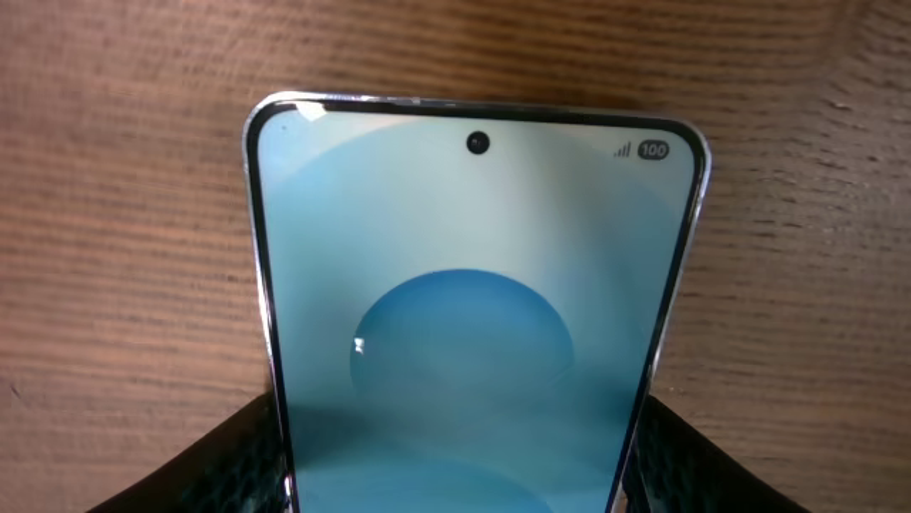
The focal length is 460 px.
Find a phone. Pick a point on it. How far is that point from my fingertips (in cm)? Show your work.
Where the fingertips would meet: at (451, 421), depth ≈ 9.5 cm
Phone: at (473, 227), depth ≈ 7.1 cm
Ahead = object depth - fingertip depth = 7.1 - 9.5 = -2.4 cm
Right of the fingertips ≈ 0.4 cm
Down from the fingertips ≈ -3.8 cm
Total distance = sqrt(ahead^2 + right^2 + down^2) = sqrt((-2.4)^2 + 0.4^2 + (-3.8)^2) = 4.5 cm
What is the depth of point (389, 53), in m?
0.07
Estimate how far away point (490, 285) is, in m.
0.07
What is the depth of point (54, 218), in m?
0.08
